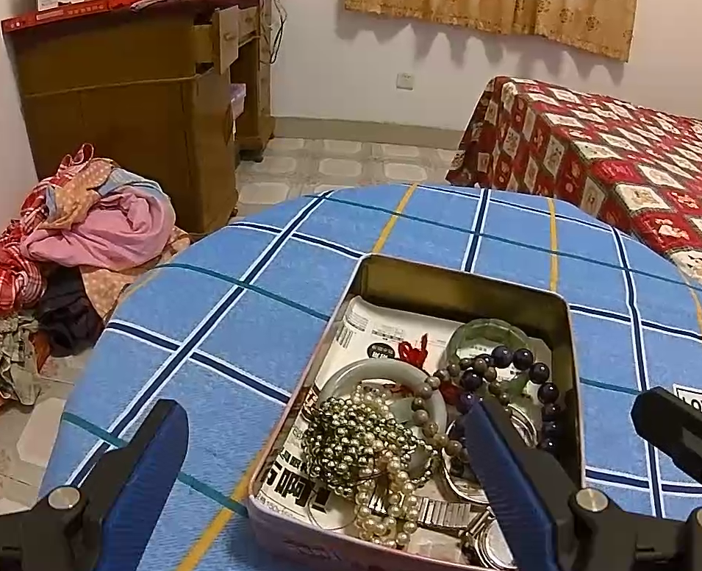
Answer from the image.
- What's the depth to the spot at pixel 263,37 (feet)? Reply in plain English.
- Estimated at 5.6ft.
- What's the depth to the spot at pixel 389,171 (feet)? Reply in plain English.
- Estimated at 6.6ft.
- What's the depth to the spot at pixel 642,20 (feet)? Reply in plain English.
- Estimated at 5.6ft.
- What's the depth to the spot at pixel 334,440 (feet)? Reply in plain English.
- Estimated at 0.7ft.
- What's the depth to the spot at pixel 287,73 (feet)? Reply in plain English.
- Estimated at 6.8ft.
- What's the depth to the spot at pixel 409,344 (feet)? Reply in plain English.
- Estimated at 0.9ft.
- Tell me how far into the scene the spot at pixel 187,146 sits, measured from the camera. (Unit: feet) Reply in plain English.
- The camera is 3.6ft from the spot at pixel 187,146.
